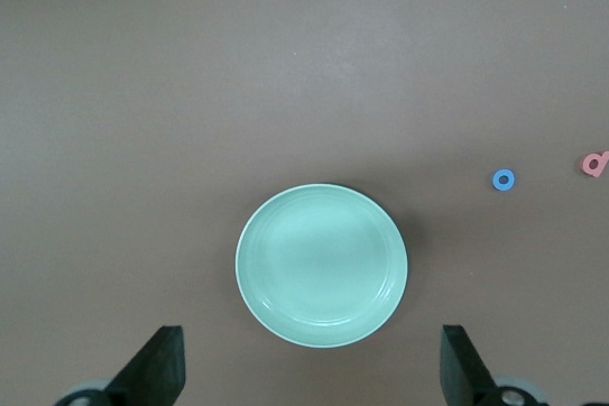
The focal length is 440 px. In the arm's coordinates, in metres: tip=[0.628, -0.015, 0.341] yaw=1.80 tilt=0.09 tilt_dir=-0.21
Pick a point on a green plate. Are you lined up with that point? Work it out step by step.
Green plate: at (321, 256)
Where the gripper would land: (344, 173)
Offset right in the image ~ -0.028 m
Offset up in the image ~ -0.099 m
Image right, in the arm's axes = (cos(yaw), sin(yaw)) = (cos(1.80), sin(1.80)) = (-0.227, 0.974)
Image up, in the arm's axes = (-sin(yaw), cos(yaw)) = (-0.974, -0.227)
Move = offset right * image right + offset up * image up = -0.028 * (-0.227, 0.974) + (-0.099) * (-0.974, -0.227) = (0.103, -0.005) m
New position = tip + move = (0.628, -0.015) + (0.103, -0.005) = (0.731, -0.020) m
Length of the move = sqrt(0.103**2 + (-0.005)**2) = 0.103 m
Lined up (within 0.02 m)? 0.103 >= 0.02, so no
